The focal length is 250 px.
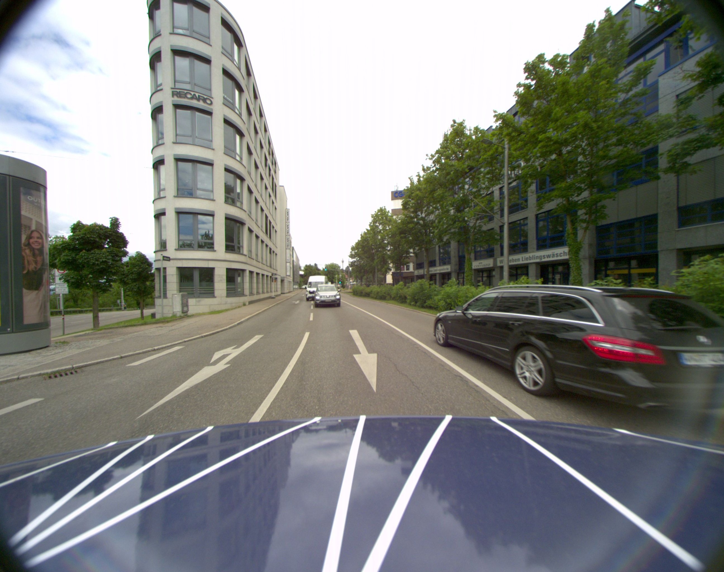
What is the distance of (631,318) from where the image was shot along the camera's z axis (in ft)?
8.25

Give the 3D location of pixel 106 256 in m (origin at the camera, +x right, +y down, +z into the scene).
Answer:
(-14.08, -1.76, 13.93)

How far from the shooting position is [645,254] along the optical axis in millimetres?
13359

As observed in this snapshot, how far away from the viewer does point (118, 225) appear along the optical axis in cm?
1488

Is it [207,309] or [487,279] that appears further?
[487,279]

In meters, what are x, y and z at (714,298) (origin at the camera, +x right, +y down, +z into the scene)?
(5.46, 0.14, 3.95)

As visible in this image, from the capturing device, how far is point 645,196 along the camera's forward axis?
43.4ft

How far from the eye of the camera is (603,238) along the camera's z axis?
50.0 feet

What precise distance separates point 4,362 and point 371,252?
47.1 m

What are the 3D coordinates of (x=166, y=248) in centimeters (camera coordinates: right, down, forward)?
(-1260, -261, 1625)

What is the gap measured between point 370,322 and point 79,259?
15.6 meters

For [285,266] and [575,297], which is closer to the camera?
[575,297]

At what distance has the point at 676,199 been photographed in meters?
11.7

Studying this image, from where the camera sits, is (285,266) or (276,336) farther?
(285,266)

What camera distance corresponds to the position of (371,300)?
2662cm

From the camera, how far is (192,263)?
16363mm

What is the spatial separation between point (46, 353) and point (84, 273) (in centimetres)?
965

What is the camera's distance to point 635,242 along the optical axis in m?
13.8

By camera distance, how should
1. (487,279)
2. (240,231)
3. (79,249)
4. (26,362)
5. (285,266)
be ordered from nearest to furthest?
(26,362)
(79,249)
(240,231)
(487,279)
(285,266)

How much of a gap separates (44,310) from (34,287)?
67 cm

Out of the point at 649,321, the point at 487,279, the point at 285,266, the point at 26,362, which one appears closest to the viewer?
the point at 649,321

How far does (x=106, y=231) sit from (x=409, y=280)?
45.5 m

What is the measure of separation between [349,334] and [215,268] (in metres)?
13.1
